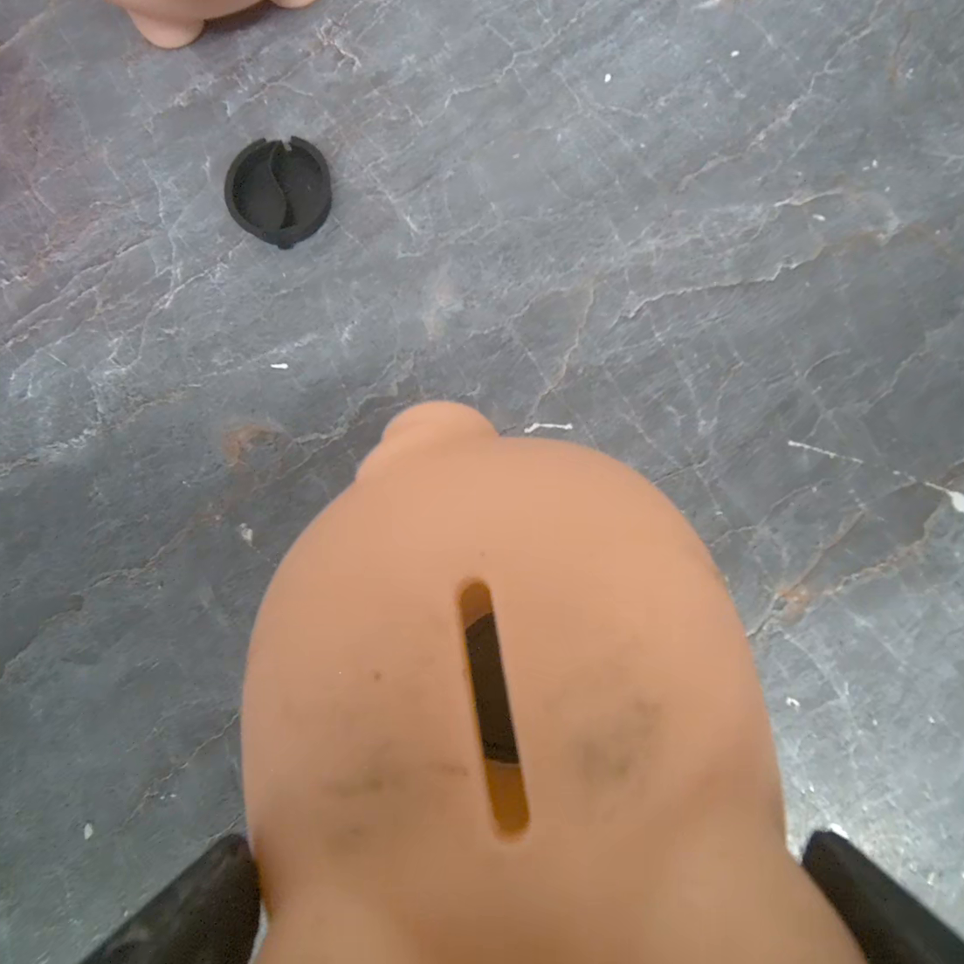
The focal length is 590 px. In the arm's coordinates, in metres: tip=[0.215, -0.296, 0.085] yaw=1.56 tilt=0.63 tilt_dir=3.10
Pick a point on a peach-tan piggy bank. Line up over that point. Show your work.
Peach-tan piggy bank: at (511, 712)
Where the gripper would land: (526, 847)
Gap right in the image ≈ -0.003 m
Gap up in the image ≈ 0.022 m
Image right, in the arm's axes = (cos(yaw), sin(yaw)) = (cos(1.56), sin(1.56)) = (0.011, 1.000)
Image up, in the arm's axes = (-sin(yaw), cos(yaw)) = (-1.000, 0.011)
Move = gap right × image right + gap up × image up = -0.003 × (0.011, 1.000) + 0.022 × (-1.000, 0.011) = (-0.022, -0.003) m
Goal = tip + move = (0.215, -0.296) + (-0.022, -0.003) = (0.193, -0.299) m
Distance to move = √((-0.022)² + (-0.003)²) = 0.022 m
Already lined up (within 0.02 m)? 0.022 ≥ 0.02, so no
